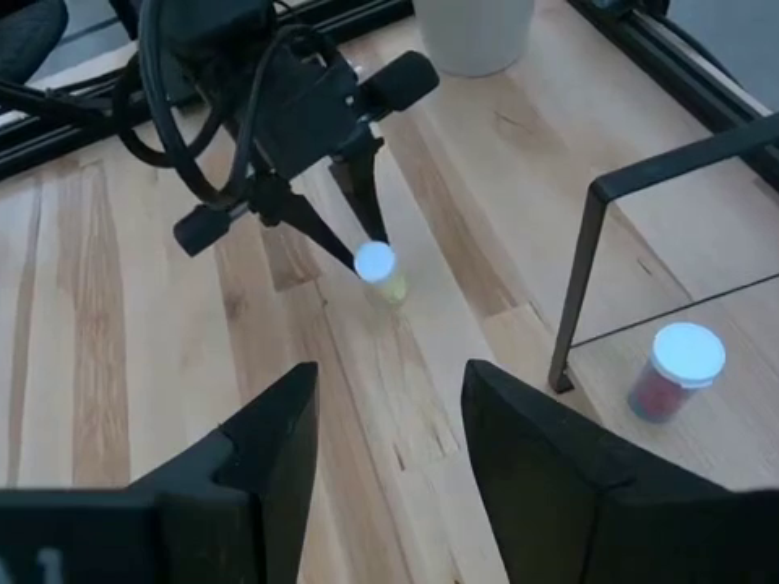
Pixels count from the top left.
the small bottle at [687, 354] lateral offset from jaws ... right: 5.2 inches
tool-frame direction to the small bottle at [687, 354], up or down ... down
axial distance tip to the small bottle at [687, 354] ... 3.9 inches
